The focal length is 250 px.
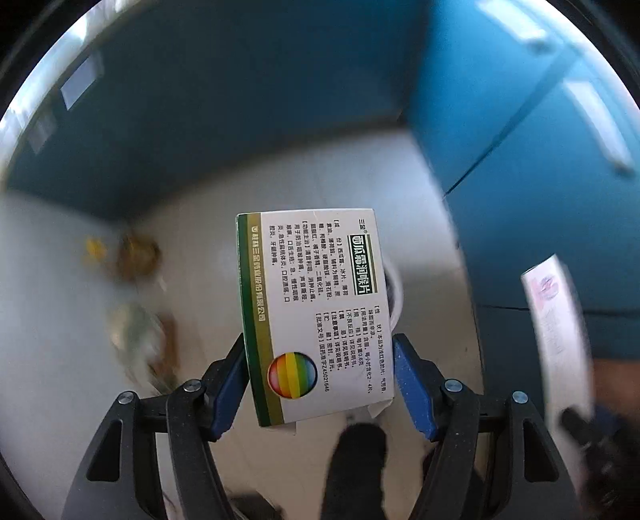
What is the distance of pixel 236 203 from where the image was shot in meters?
0.828

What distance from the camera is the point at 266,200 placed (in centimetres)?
81.7

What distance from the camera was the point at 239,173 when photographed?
2.752ft

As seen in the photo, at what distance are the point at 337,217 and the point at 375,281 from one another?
0.031m

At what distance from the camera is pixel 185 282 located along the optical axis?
2.703 ft

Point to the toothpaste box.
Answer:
(556, 320)

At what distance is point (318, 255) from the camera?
98mm

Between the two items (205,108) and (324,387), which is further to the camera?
(205,108)

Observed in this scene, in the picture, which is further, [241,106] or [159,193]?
[159,193]

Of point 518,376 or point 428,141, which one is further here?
point 428,141

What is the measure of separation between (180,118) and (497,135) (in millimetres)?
721

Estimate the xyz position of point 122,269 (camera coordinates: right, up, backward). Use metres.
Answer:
(-0.724, -0.003, -0.677)

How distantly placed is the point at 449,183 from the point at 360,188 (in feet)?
1.020

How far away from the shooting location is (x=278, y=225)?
0.095m

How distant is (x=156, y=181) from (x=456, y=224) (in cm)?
98.1

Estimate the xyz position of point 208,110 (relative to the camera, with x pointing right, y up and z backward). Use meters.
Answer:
(-0.295, 0.412, -0.491)

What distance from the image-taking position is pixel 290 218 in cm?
9.6

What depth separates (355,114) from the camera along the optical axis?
0.684 meters
